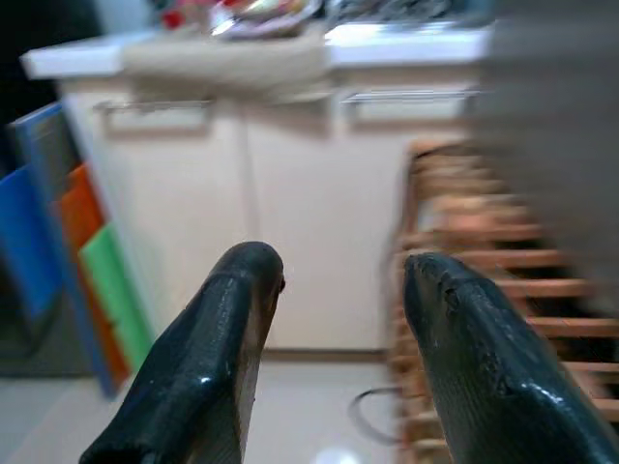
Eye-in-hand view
### what depth is the spot at pixel (x=268, y=284) at
Use mm. Tell me briefly.
89 mm, roughly.

### I want to know how far the spot at pixel (x=347, y=336) is from the camera. Use mm. Tell me briefly.
Looks like 915 mm.

### From the camera, how far is the spot at pixel (x=287, y=95) in mm? Tell me briefly.
Looks like 617 mm.

